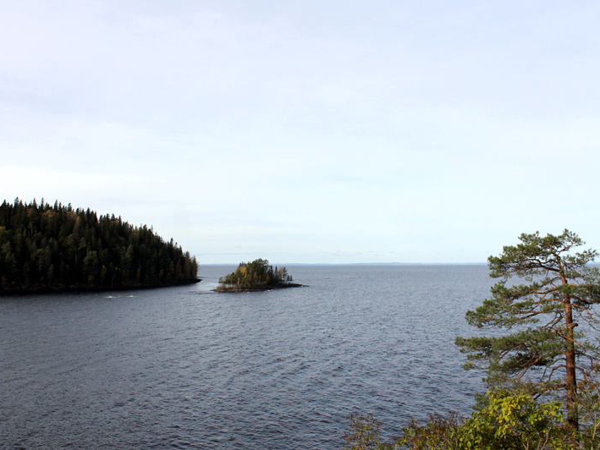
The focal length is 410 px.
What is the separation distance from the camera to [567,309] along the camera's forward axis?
2525cm

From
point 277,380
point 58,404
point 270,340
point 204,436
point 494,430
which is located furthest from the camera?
point 270,340

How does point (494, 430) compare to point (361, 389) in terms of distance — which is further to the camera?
point (361, 389)

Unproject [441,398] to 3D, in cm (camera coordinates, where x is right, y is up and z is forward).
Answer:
(1495, -1842, 4285)

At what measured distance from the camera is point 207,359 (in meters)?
61.3

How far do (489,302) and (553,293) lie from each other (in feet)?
13.0

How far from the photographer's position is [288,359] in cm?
6069

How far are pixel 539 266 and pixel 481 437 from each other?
46.5ft

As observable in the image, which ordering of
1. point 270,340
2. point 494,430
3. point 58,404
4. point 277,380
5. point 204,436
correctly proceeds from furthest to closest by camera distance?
point 270,340 → point 277,380 → point 58,404 → point 204,436 → point 494,430

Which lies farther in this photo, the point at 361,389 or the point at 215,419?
the point at 361,389

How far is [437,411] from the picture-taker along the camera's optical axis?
39201 mm

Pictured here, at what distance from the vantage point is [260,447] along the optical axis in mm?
33352

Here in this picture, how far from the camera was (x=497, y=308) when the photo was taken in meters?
27.2

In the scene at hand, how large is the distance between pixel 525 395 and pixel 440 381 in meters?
35.9

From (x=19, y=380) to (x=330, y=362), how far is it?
129ft

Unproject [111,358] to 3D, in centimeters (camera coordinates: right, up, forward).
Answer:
(-2819, -1995, 6080)

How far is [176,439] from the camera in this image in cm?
3470

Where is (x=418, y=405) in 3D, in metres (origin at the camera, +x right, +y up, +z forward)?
(12.10, -18.47, 41.36)

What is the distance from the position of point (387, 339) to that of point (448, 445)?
5821 centimetres

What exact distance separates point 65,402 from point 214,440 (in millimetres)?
19091

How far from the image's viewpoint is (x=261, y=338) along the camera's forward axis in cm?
7765

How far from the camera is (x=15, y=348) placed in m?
65.5
